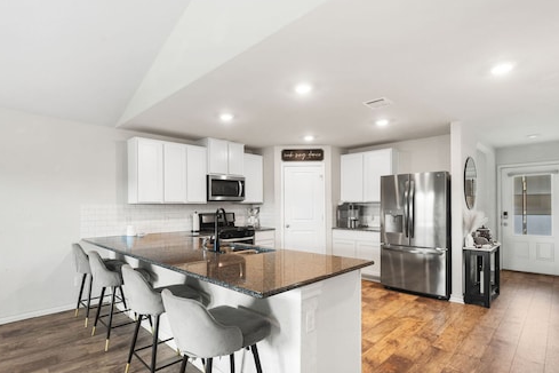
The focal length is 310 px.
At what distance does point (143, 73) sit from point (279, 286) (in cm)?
287

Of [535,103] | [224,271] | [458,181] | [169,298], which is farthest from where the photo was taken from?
[458,181]

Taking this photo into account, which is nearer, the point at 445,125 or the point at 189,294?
the point at 189,294

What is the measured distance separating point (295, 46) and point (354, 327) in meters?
2.00

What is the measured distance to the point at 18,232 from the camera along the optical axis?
335 centimetres

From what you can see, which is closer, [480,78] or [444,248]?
[480,78]

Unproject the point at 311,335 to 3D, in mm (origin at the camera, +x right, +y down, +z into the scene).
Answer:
(177, 850, 1740)

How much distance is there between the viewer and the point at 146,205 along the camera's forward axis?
4.40 metres

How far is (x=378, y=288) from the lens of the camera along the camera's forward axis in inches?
186

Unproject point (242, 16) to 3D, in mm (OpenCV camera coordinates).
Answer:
(-255, -1136, 2169)

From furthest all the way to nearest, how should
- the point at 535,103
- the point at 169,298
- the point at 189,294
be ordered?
the point at 535,103 > the point at 189,294 > the point at 169,298

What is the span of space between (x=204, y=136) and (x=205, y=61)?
7.71ft

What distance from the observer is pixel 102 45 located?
9.32ft

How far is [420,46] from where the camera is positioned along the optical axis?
7.28 feet

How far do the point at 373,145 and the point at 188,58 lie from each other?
3.90 meters

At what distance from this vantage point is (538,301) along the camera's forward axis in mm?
4204

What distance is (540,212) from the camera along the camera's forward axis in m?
5.84

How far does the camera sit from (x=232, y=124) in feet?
13.5

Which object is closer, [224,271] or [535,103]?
[224,271]

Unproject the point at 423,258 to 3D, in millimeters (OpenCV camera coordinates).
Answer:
(1947, 986, 4332)

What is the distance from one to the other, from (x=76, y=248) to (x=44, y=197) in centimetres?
74

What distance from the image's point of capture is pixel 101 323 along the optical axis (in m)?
3.25

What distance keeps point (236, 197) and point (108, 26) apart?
2.99 metres
